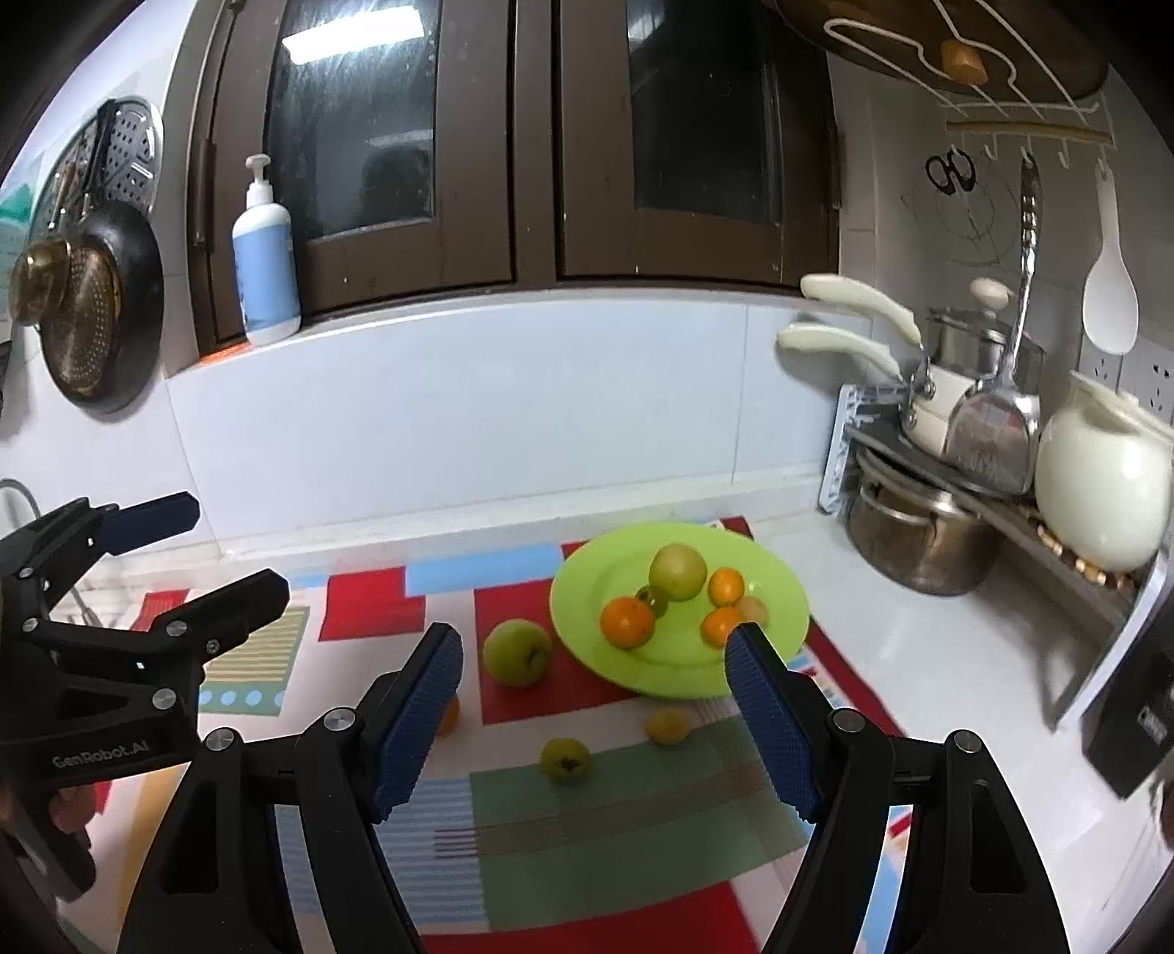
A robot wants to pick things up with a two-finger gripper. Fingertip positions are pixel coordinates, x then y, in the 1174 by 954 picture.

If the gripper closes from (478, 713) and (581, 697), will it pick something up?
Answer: No

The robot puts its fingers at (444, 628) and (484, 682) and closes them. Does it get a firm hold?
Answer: No

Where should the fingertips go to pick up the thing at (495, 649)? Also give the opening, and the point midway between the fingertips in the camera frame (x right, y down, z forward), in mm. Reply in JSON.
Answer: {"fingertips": [[473, 671], [568, 655]], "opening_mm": 71, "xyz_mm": [-53, 117, 312]}

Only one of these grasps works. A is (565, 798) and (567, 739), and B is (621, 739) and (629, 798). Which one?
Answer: A

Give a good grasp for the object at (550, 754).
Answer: [[526, 734], [607, 801]]

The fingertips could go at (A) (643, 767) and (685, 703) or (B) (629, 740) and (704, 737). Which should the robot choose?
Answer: B

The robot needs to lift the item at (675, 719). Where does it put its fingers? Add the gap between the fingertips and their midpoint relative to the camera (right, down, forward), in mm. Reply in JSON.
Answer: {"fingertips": [[630, 733], [701, 730]], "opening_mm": 48, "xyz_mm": [48, 151, 268]}

